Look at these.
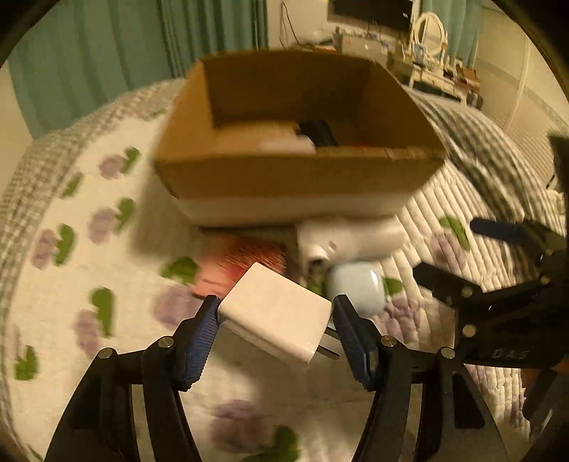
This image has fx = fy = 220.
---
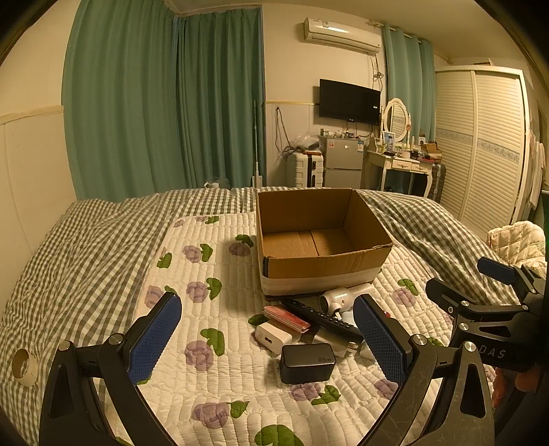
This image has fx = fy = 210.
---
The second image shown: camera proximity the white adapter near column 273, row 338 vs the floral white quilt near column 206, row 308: The white adapter.
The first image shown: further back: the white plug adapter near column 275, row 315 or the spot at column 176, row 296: The spot at column 176, row 296.
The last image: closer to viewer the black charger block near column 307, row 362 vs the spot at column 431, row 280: The spot at column 431, row 280.
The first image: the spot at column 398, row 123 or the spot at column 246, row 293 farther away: The spot at column 398, row 123.
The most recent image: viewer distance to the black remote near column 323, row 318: 284 millimetres.
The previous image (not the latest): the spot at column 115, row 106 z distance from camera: 334 millimetres.
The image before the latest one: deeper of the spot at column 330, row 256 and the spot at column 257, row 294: The spot at column 330, row 256.
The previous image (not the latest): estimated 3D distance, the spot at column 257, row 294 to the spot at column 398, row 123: 211 millimetres.
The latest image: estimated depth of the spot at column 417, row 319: 279 millimetres.
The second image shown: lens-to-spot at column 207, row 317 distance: 303 millimetres.
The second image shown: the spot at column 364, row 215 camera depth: 399 millimetres.
